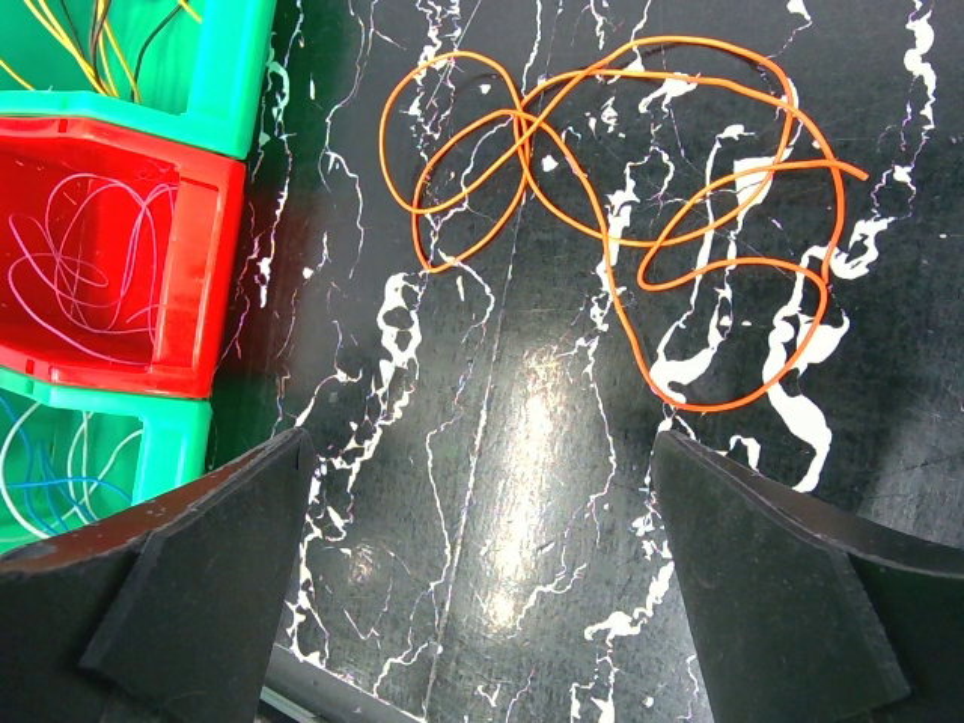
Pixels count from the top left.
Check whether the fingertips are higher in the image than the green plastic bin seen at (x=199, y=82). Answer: No.
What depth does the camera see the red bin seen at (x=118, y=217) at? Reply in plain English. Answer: The red bin seen at (x=118, y=217) lies at roughly 36.8cm from the camera.
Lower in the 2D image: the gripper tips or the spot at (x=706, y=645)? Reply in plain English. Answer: The spot at (x=706, y=645) is lower in the 2D image.
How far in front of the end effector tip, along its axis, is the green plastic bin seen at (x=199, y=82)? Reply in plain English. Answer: Along the gripper's pointing direction, the green plastic bin seen at (x=199, y=82) lies ahead of the fingertips by 19.8cm.
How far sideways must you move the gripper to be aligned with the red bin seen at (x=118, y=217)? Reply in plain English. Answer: The left/right gap between the gripper fingers and the red bin seen at (x=118, y=217) measures 23.0cm left.
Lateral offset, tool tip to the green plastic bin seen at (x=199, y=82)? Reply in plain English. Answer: Lining my fingers up with the green plastic bin seen at (x=199, y=82) takes a sideways move of 13.3cm left.
